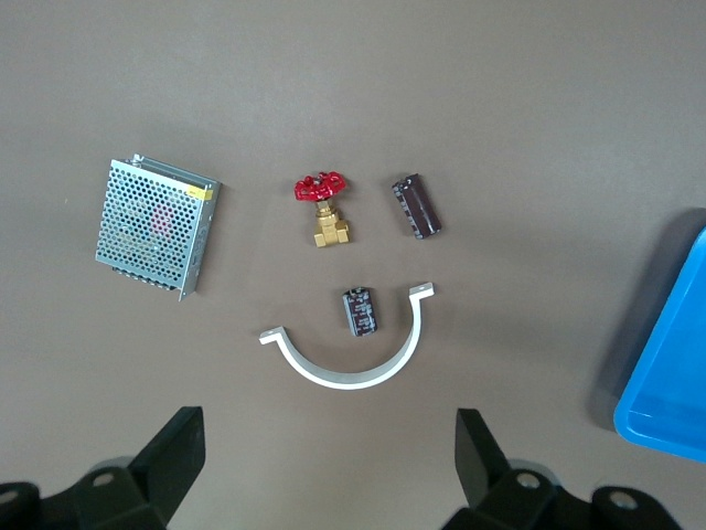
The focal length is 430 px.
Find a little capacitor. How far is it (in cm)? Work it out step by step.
Location: (361, 309)
Edges: (355, 289), (364, 334)
Apparent size = √((364 − 355)² + (334 − 289)²) = 46 px
Real size ≈ 5.0 cm
Depth = focal length × real size / apparent size = 430 × 5.0 / 46 = 46.7 cm
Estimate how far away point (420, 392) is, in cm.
50.5
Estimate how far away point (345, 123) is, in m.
0.44
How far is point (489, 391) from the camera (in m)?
0.50
